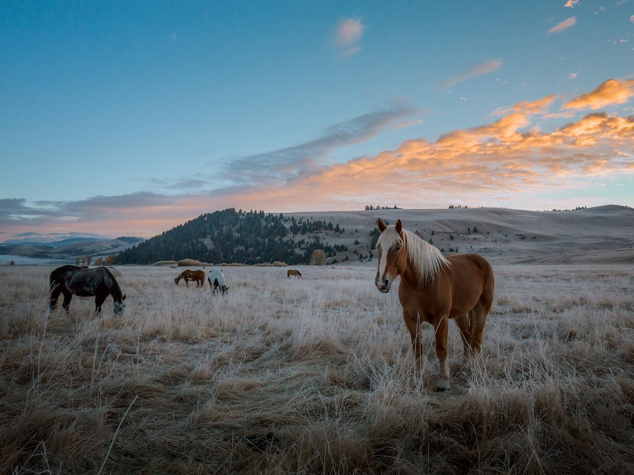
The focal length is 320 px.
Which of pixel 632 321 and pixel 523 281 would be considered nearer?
pixel 632 321

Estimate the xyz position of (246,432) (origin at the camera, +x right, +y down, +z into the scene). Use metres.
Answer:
(-0.67, 1.86, 3.00)

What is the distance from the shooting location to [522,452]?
2.50 meters

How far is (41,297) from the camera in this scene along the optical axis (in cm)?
958

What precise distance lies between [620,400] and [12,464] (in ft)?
18.9

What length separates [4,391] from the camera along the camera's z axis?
3.66 m

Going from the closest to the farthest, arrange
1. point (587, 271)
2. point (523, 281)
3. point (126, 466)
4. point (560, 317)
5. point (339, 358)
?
point (126, 466) < point (339, 358) < point (560, 317) < point (523, 281) < point (587, 271)

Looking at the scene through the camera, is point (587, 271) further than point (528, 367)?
Yes

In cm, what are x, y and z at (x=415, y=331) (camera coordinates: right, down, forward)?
(141, 134, 443)

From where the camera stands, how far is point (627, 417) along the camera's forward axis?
3.15 m

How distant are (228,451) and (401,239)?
10.1 ft

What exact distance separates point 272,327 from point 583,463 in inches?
217

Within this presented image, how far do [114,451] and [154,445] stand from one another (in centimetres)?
32

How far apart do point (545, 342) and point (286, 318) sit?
5.51m

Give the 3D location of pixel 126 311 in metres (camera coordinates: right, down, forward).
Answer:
(-4.76, 1.88, 7.99)

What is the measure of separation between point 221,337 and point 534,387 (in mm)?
5164

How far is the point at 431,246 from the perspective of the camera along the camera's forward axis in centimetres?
472

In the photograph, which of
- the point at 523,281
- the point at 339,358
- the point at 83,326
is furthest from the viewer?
the point at 523,281

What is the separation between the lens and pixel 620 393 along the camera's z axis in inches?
138

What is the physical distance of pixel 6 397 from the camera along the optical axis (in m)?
3.54

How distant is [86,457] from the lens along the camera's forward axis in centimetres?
260

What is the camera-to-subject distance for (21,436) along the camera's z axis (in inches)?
109

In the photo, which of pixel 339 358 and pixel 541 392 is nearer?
pixel 541 392
